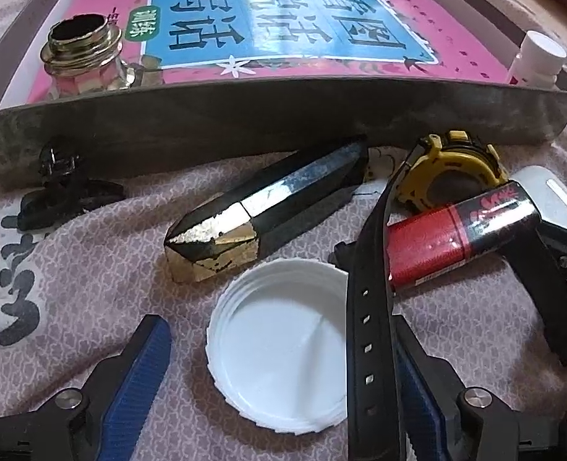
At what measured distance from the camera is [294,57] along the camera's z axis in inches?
7.14

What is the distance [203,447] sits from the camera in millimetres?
95

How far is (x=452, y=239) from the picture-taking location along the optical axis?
0.398 ft

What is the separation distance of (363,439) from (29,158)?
14.0 centimetres

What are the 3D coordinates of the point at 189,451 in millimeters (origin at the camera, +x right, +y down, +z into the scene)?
(-26, 63, 93)

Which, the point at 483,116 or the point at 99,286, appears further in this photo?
the point at 483,116

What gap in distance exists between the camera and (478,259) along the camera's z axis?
13.4 cm

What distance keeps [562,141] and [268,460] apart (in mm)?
239

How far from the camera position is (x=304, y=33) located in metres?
0.198

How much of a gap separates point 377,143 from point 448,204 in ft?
0.143

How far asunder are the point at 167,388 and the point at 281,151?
9.6 cm

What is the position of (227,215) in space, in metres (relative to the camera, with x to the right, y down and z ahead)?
(-0.017, -0.004, 0.115)

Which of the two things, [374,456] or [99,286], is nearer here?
[374,456]

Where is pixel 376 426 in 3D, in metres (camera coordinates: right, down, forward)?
(0.019, 0.041, 0.070)

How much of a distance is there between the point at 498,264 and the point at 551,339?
39mm

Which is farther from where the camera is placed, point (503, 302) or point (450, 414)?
point (503, 302)

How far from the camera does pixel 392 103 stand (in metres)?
0.139

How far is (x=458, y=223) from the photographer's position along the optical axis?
0.124 meters

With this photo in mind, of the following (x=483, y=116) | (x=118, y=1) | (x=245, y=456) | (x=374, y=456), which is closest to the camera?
(x=374, y=456)

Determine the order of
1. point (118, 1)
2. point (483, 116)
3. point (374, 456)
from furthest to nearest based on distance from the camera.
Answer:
point (118, 1)
point (483, 116)
point (374, 456)

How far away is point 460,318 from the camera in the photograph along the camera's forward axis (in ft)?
0.397

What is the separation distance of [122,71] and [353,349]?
0.144 m

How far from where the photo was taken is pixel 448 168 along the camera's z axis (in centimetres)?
13.6
